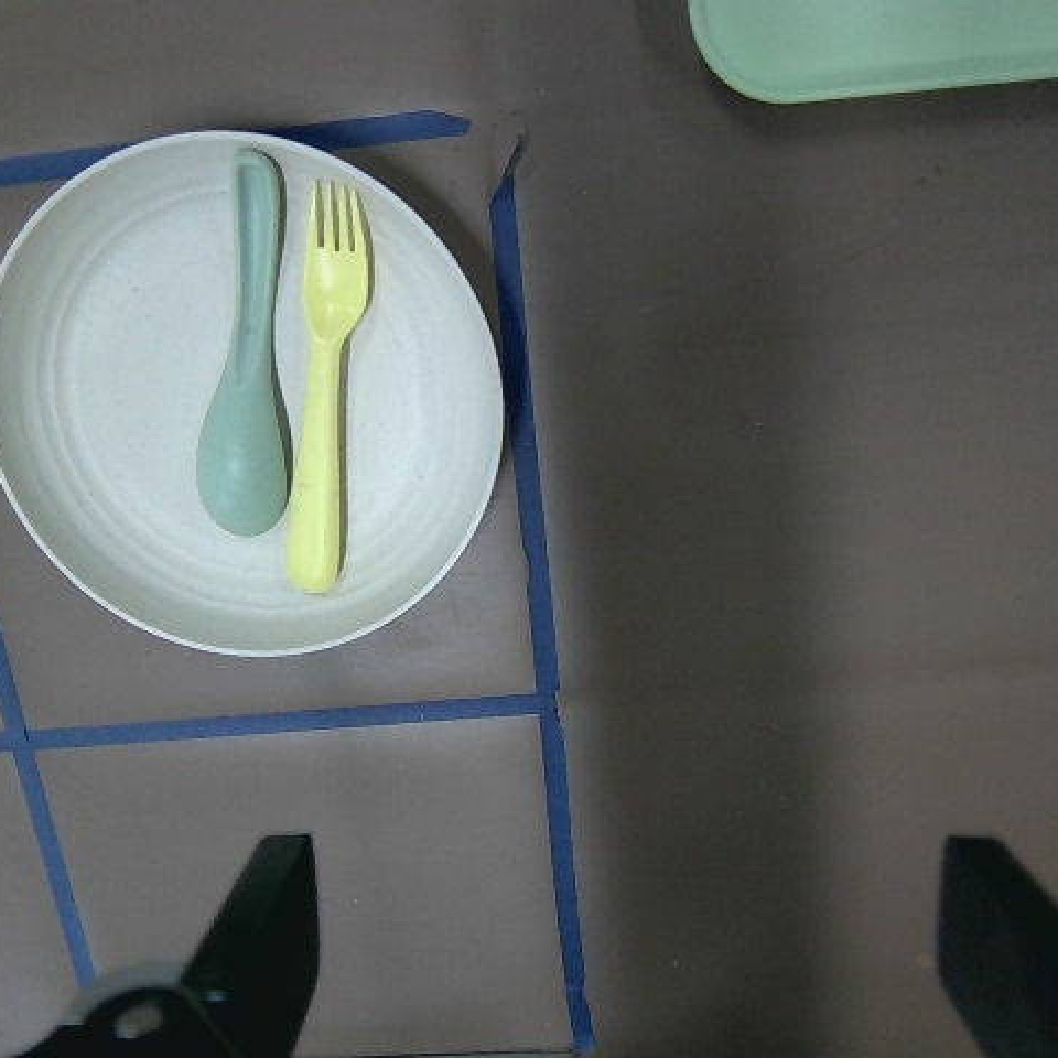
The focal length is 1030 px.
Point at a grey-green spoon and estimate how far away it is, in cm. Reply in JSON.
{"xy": [243, 483], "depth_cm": 41.3}
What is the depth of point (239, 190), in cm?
37.6
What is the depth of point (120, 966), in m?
0.509
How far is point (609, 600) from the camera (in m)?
0.438
